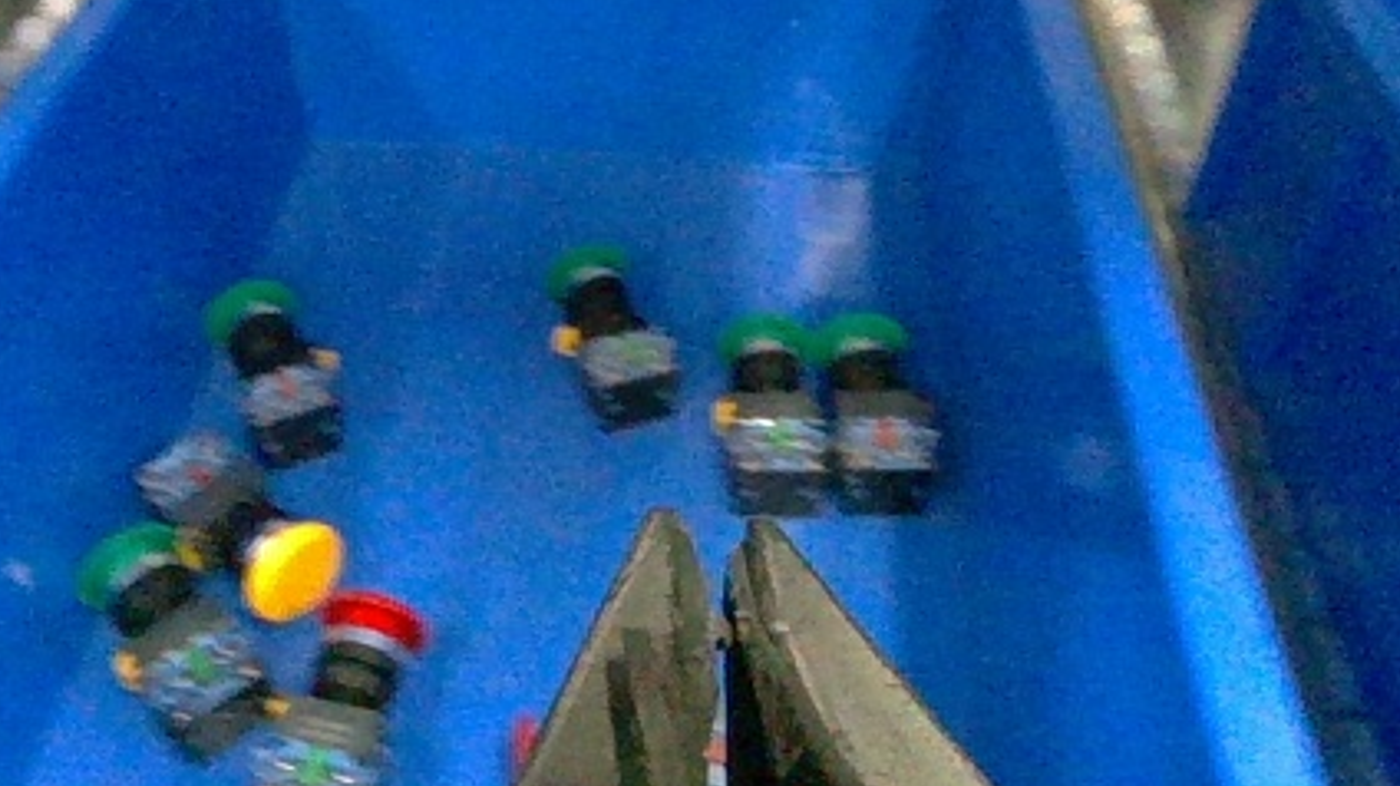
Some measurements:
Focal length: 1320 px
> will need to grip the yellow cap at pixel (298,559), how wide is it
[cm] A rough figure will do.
3 cm
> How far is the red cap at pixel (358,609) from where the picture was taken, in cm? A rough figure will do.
43 cm
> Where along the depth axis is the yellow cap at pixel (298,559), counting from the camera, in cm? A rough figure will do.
46 cm
